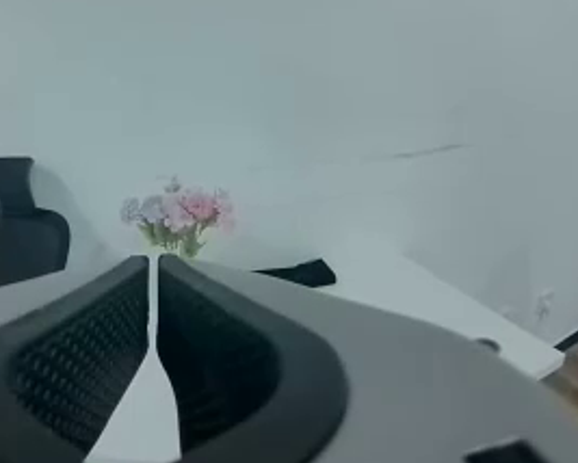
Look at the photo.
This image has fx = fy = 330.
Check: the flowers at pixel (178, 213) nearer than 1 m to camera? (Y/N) Y.
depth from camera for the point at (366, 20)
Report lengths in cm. 84 cm.
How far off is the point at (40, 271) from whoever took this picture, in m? 0.69 m.
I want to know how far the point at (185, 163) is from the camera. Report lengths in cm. 83 cm.
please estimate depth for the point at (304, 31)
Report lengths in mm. 802 mm.
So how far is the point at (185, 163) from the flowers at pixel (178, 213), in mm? 267 mm.
